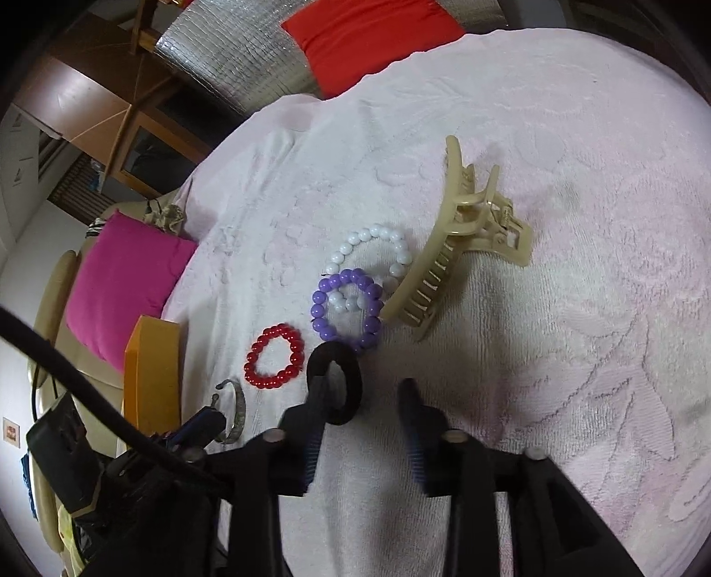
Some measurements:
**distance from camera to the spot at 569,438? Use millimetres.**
80 millimetres or so.

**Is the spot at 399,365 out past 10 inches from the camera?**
no

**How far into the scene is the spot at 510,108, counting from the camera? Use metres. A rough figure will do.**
Approximately 0.16 metres.

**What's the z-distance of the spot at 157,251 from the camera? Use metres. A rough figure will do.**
About 0.49 metres.

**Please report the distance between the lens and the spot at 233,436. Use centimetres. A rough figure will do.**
Roughly 20 centimetres.

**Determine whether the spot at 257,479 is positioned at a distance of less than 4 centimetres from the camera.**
no

